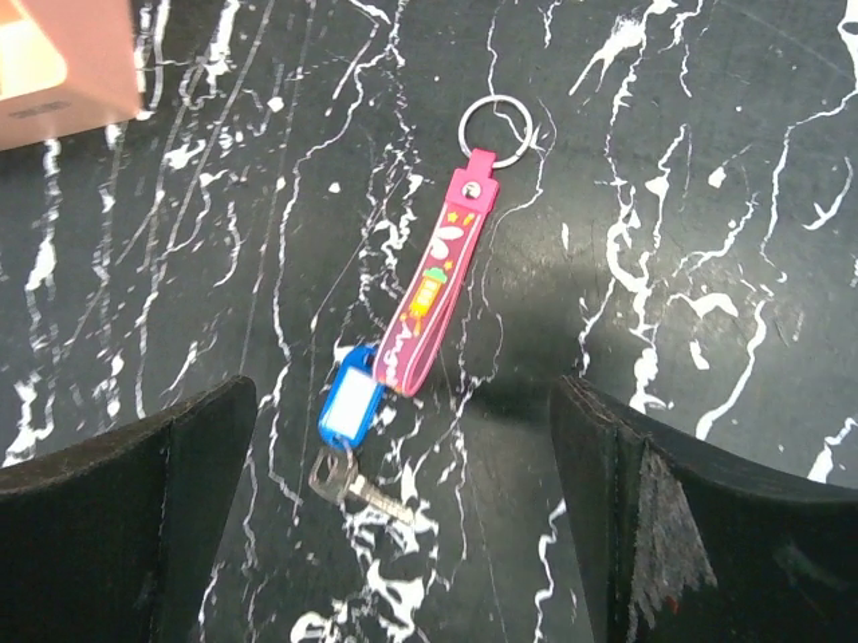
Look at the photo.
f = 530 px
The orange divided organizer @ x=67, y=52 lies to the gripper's left.
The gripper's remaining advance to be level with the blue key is 4.3 cm.
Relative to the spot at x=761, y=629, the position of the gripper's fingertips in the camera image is higher.
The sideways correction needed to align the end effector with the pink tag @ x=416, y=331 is 0.3 cm right.
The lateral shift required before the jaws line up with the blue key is 2.4 cm left.
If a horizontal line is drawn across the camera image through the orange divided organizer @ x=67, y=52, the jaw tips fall below it.
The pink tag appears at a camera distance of 21.0 cm.
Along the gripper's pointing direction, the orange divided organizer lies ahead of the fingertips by 14.5 cm.
